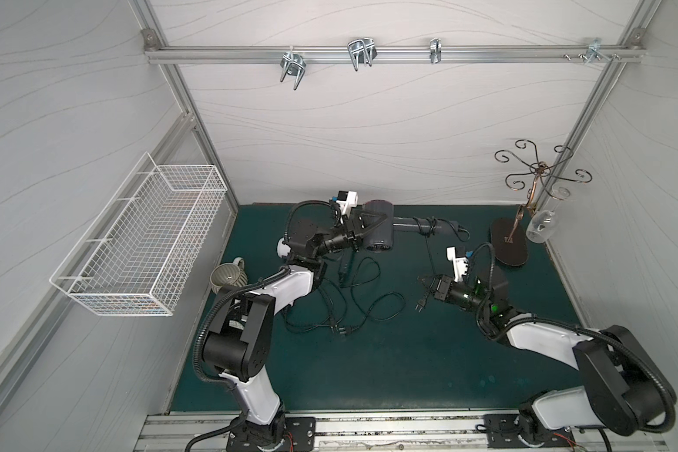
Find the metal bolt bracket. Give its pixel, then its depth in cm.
(594, 50), 78.5 cm
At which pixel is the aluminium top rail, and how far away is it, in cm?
(153, 53), 77.8 cm
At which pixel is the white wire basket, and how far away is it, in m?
(138, 256), 0.697 m
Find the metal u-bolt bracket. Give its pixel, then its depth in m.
(362, 51), 0.789 m
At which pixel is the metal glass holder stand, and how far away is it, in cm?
(537, 171), 89.8 cm
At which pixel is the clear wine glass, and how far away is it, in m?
(542, 224), 0.870 m
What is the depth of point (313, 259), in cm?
70.8
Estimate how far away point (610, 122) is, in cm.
91.0
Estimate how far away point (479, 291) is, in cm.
69.7
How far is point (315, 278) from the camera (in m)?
0.704
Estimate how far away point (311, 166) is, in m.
1.152
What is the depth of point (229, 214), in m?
1.247
